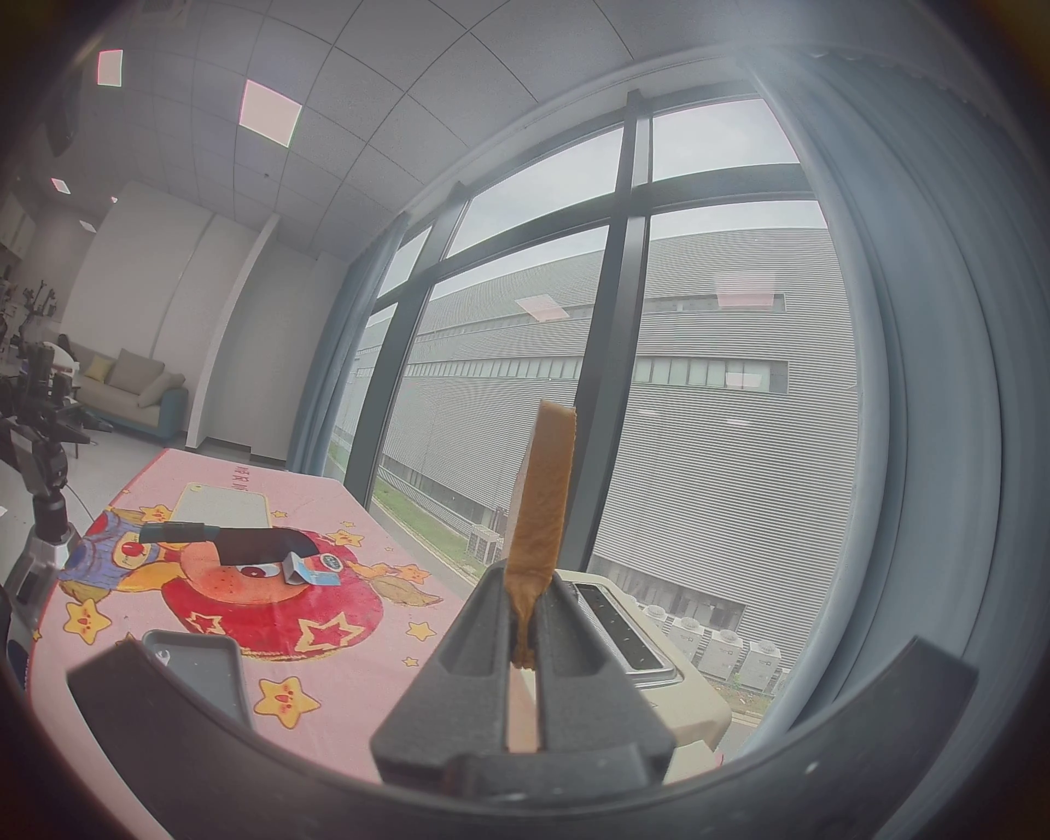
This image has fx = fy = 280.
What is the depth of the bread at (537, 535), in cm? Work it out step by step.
Physical size ≈ 1.4 cm
Opposite edges: (513, 530), (561, 540)
Size in the image = √((561 - 513)² + (540 - 530)²) = 49 px
Depth = focal length · physical size / size in the image = 280 · 1.4 / 49 = 8.0 cm
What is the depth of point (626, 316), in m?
0.73
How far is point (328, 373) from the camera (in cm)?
197.7
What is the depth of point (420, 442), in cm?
137.6
